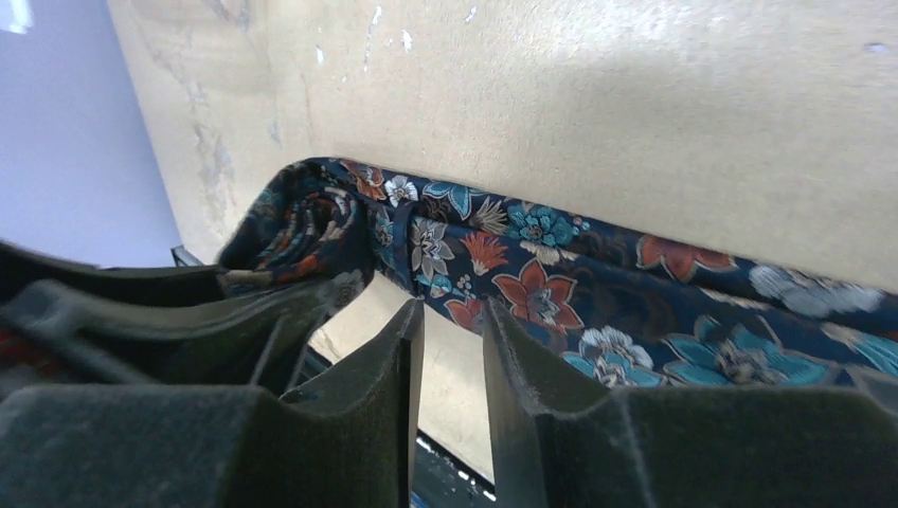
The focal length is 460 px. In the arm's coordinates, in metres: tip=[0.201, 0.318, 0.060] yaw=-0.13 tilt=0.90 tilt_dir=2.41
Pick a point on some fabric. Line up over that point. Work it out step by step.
Fabric: pixel (662, 312)
Where the gripper would land: (525, 272)
Error right in the image: about 0.051 m
Error up in the image: about 0.004 m
Image right, in the arm's axes = (cos(yaw), sin(yaw)) = (cos(-0.13), sin(-0.13)) = (0.992, -0.130)
Image up, in the arm's axes = (-sin(yaw), cos(yaw)) = (0.130, 0.992)
Move = error right * image right + error up * image up = 0.051 * (0.992, -0.130) + 0.004 * (0.130, 0.992) = (0.051, -0.003) m
Target = tip + move = (0.201, 0.318) + (0.051, -0.003) = (0.252, 0.315) m
Distance to move = sqrt(0.051^2 + (-0.003)^2) = 0.051 m
Lined up already (within 0.02 m)? 0.051 >= 0.02, so no
